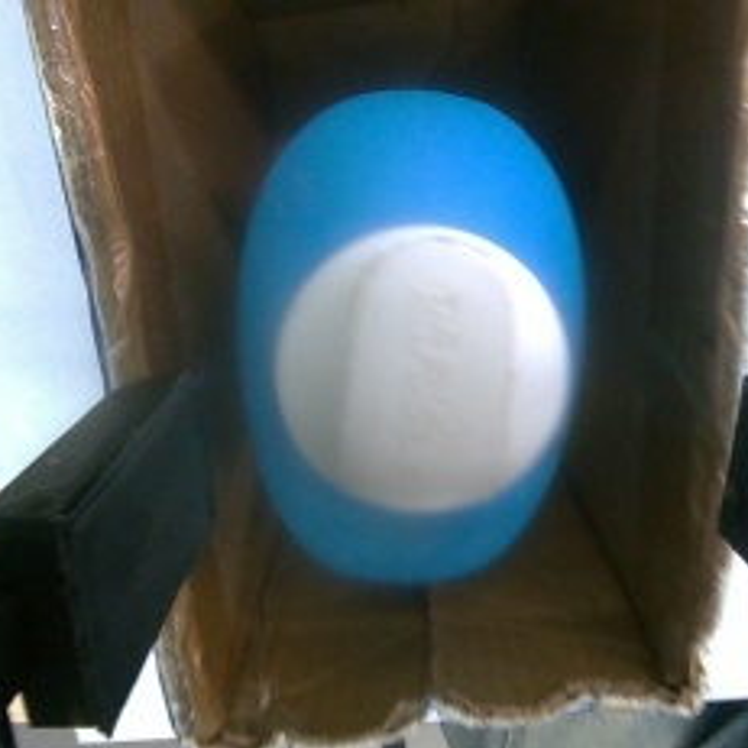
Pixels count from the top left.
(1) Would the white cap seen at [425, 344] turn out too wide for fingers spreading to 3 cm?
Solution: yes
(2) The box seen at [315, 658] won't move. To reach it, does the white cap seen at [425, 344] go up or down in the image?
Solution: down
